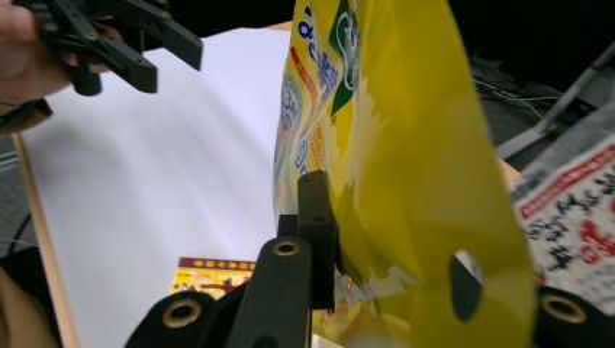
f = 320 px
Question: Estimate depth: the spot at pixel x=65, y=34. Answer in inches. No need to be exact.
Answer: About 8 inches

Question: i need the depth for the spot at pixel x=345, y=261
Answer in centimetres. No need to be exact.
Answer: About 9 centimetres

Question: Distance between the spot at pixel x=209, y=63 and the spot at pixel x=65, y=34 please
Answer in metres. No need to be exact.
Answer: About 0.35 metres

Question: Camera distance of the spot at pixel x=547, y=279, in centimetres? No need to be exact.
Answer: About 22 centimetres

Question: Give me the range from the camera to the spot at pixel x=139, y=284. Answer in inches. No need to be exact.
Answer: About 12 inches

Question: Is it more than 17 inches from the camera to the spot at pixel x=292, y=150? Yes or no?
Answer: No

